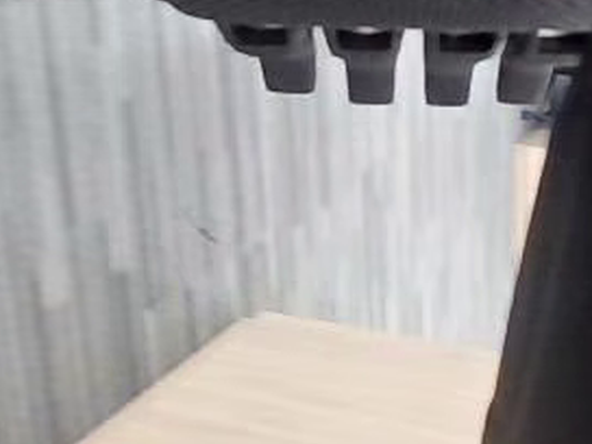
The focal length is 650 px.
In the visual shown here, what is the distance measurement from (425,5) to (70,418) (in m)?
1.008

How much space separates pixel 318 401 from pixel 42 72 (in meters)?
0.578

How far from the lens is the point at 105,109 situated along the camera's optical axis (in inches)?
37.27

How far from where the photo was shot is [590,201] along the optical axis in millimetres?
57

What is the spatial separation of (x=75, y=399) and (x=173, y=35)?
0.537 metres

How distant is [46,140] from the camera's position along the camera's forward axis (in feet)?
2.889

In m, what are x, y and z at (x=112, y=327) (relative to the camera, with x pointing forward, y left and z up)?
(1.026, 0.257, -0.148)

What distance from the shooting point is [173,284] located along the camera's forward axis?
3.678 feet

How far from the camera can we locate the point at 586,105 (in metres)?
0.057

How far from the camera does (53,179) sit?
901mm

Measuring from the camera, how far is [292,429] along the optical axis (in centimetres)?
93.2

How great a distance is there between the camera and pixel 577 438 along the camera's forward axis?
0.059m

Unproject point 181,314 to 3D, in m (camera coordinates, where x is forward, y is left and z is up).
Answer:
(1.149, 0.181, -0.149)

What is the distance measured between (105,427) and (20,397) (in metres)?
0.147

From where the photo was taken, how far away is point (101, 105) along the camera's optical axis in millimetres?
942

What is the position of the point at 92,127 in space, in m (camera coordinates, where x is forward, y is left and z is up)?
(0.933, 0.270, 0.131)

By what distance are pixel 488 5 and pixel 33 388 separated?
955mm

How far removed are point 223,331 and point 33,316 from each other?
15.52 inches
